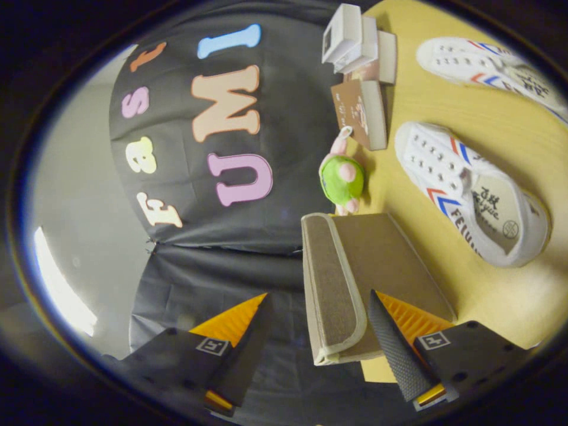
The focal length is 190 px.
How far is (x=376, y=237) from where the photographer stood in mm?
278

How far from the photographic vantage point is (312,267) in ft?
0.75

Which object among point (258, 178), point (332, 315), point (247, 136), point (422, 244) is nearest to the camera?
point (332, 315)

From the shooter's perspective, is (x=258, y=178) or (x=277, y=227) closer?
(x=258, y=178)

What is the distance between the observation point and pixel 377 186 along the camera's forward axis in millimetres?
400

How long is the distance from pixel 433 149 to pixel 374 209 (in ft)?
0.98

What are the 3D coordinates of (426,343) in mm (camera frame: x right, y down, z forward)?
(59, 67, 48)

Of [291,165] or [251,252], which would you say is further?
[251,252]

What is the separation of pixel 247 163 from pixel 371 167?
2.047 feet

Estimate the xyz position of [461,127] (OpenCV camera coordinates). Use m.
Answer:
(0.203, -0.126, 0.135)

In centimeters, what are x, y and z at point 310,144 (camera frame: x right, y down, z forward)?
(10.8, -34.9, 80.8)

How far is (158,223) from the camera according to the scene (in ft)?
3.89

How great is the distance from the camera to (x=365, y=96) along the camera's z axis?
0.27 m

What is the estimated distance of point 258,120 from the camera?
74.6cm

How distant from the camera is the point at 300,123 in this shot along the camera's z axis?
2.447 ft

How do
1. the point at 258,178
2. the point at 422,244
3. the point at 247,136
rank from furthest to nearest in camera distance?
1. the point at 258,178
2. the point at 247,136
3. the point at 422,244

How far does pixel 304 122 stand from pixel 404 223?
0.65 meters

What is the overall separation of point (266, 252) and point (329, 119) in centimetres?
88.8

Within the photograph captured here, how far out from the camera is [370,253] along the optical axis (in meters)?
0.25

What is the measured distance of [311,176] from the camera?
2.987 ft

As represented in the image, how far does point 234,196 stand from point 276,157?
0.34 meters

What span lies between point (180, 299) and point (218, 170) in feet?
2.76

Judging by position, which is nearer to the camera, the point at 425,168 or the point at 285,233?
the point at 425,168
